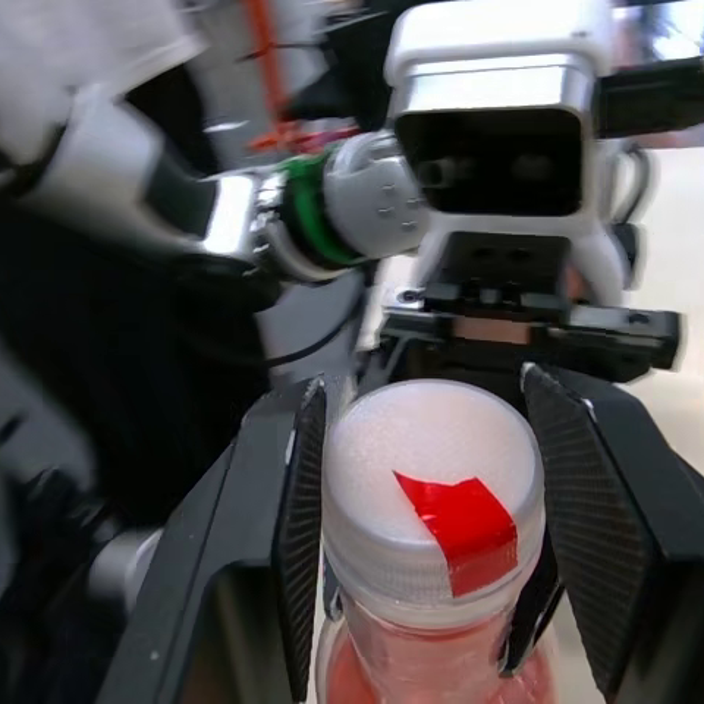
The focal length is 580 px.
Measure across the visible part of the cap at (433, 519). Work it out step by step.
Real size ≈ 4.1 cm
Opposite edges: (433, 380), (433, 627)
Size in the image = 627 - 380 = 247 px
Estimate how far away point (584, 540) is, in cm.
7.4
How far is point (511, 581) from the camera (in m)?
0.088
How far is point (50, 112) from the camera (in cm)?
24.2
